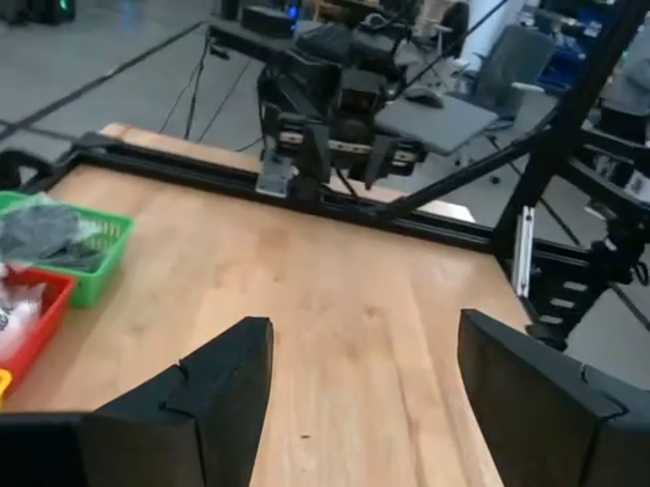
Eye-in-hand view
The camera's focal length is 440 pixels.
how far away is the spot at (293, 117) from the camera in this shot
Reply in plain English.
From the viewpoint of this photo, the spot at (293, 117) is 0.528 m away.
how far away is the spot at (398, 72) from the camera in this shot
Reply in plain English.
From the viewpoint of this photo, the spot at (398, 72) is 0.586 m away.
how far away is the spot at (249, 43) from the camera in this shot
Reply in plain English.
From the viewpoint of this photo, the spot at (249, 43) is 1.159 m away.
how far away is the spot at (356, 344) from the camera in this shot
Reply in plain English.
From the viewpoint of this photo, the spot at (356, 344) is 0.521 m away.
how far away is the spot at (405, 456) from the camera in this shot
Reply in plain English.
From the viewpoint of this photo, the spot at (405, 456) is 0.416 m away.
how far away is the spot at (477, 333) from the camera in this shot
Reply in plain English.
From the viewpoint of this photo, the spot at (477, 333) is 0.093 m away.
